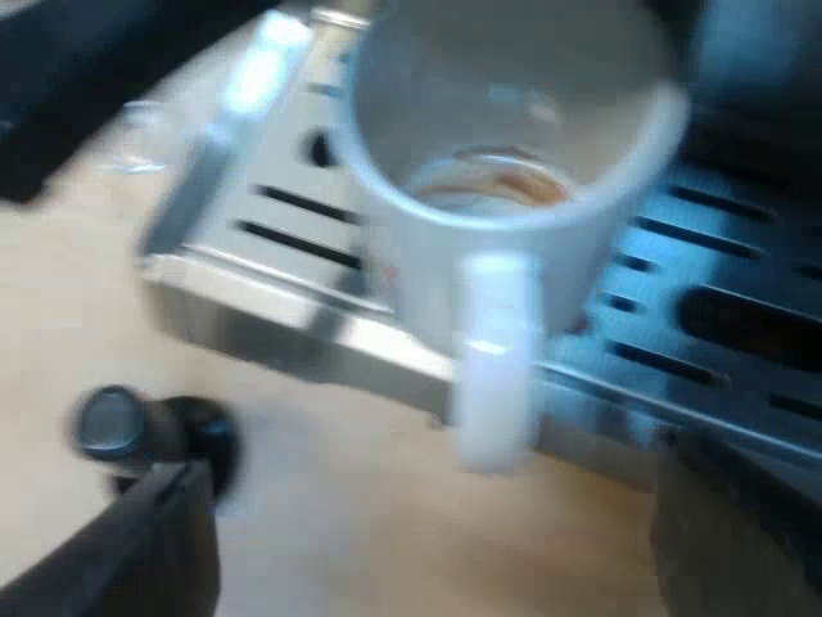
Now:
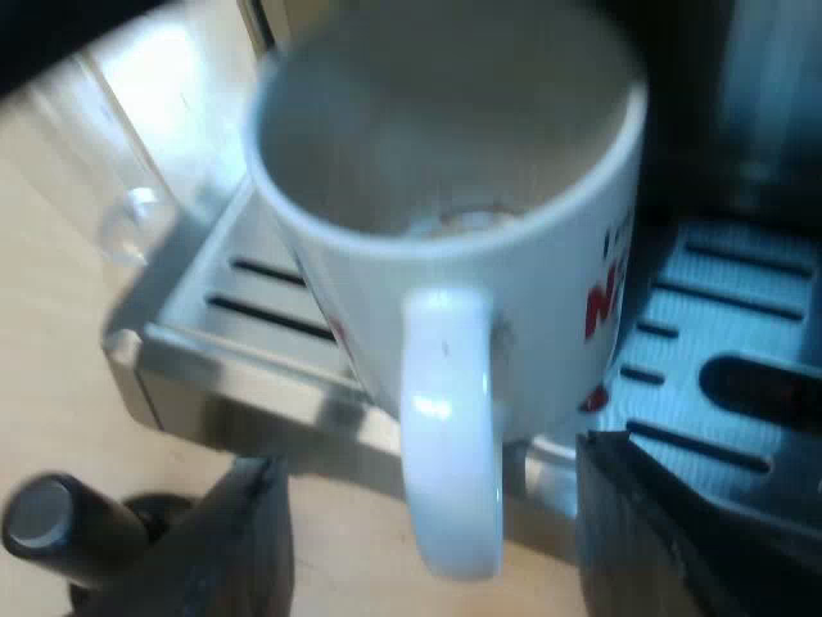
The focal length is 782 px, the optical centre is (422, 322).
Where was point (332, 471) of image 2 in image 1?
[351, 379]
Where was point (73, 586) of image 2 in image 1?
[118, 477]
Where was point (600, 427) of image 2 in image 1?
[590, 349]
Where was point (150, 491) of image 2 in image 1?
[175, 394]
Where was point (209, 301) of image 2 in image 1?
[237, 226]
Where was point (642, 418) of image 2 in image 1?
[623, 342]
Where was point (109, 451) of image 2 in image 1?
[133, 356]
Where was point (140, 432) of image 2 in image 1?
[161, 339]
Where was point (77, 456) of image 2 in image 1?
[103, 360]
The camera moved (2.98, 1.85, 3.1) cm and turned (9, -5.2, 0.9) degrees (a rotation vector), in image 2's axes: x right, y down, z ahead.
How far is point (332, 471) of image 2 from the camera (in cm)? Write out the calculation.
Match in image 1: (351, 379)
Lens distortion: small
With the camera's turn undone = (351, 379) rotated by (-9, 5.2, -0.9) degrees = (423, 505)
Shift in x = 423 - 332 = 91 px
Pixels from centre = 423 - 422 = 1 px
Depth = (focal length * move right - pixels from centre * move ahead) / shift = (782 * 2.98 - 1 * 3.1) / 91 = (2330.36 - 3.1) / 91 = 2327.26 / 91 = 25.6 cm
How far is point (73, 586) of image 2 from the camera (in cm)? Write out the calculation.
Match in image 1: (118, 477)
Lens distortion: small
With the camera's turn undone = (118, 477) rotated by (-9, 5.2, -0.9) degrees = (189, 607)
Shift in x = 189 - 73 = 116 px
Pixels from centre = 189 - 422 = -233 px
Depth = (focal length * move right - pixels from centre * move ahead) / shift = (782 * 2.98 - (-233) * 3.1) / 116 = (2330.36 - (-722.3)) / 116 = 3052.66 / 116 = 26.3 cm
